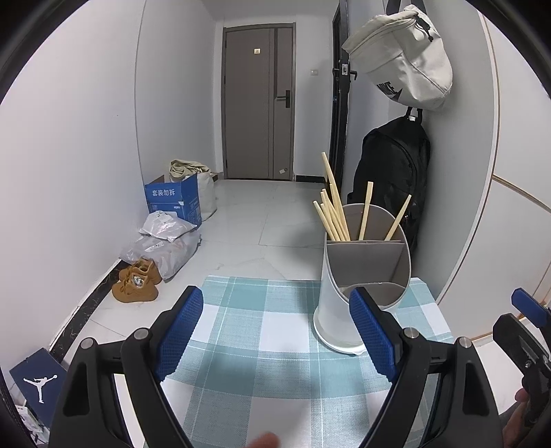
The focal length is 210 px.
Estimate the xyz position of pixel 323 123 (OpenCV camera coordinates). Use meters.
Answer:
(0.552, -1.269, 2.127)

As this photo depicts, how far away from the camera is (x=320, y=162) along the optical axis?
2.374 meters

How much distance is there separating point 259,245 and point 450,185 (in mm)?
1067

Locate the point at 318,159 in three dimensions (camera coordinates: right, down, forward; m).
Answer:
(0.510, -0.894, 2.361)

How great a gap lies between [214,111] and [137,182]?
5.027ft

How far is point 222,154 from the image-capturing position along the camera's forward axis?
240.7cm

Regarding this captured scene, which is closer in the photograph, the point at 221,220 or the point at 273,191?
the point at 221,220

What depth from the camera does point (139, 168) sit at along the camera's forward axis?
106.6cm

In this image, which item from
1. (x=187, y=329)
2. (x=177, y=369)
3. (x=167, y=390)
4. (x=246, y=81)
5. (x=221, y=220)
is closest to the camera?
(x=187, y=329)

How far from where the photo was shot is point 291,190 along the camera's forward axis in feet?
7.295

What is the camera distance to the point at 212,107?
6.722 ft

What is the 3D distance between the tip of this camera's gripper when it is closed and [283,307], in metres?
0.224

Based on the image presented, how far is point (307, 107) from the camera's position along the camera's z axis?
2056mm

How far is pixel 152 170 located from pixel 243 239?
793 millimetres

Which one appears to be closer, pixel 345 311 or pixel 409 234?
pixel 345 311

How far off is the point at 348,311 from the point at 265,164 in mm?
2449

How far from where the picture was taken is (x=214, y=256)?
1165 mm

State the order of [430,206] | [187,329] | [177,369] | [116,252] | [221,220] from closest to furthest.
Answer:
[187,329] < [177,369] < [430,206] < [116,252] < [221,220]

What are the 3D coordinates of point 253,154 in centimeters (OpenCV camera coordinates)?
(-25.8, -97.7, 241.6)

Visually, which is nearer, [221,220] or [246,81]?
[221,220]

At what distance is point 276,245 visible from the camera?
1.283m

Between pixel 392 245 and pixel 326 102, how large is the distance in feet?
7.731

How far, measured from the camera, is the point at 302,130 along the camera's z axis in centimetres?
220.4

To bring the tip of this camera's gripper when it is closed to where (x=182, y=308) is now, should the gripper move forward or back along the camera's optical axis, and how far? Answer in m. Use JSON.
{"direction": "back", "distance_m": 0.044}

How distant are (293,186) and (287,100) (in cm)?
101.6

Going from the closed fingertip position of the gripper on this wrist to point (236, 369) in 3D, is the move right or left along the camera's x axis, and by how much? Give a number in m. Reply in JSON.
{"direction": "left", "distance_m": 0.051}

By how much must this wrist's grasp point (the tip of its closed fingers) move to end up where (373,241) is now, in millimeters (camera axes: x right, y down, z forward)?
(122, -28, 113)
